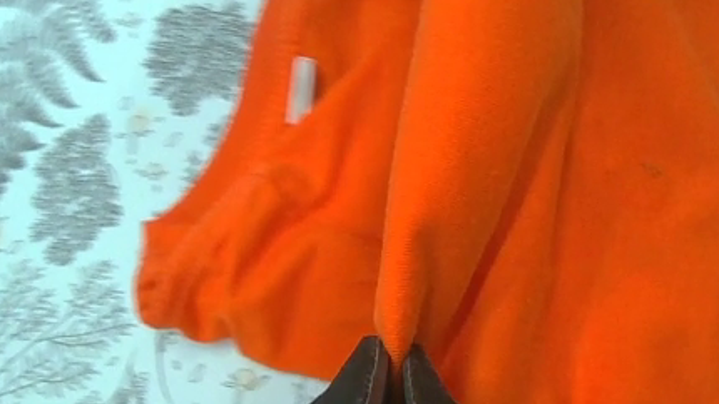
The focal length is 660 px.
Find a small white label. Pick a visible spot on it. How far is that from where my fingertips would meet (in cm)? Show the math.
Where the fingertips would meet: at (392, 356), depth ≈ 14.9 cm
Small white label: at (301, 82), depth ≈ 27.6 cm
Forward = object depth − fingertip depth = 27.6 − 14.9 = 12.7 cm
Right of the fingertips ≈ -3.9 cm
Down from the fingertips ≈ -10.0 cm
Distance = √(forward² + right² + down²) = √(12.7² + (-3.9)² + (-10.0)²) = 16.6 cm
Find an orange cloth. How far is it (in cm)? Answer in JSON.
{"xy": [509, 112], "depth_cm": 14.5}
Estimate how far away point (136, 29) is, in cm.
32.2
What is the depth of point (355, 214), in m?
0.259
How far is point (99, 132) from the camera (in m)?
0.318
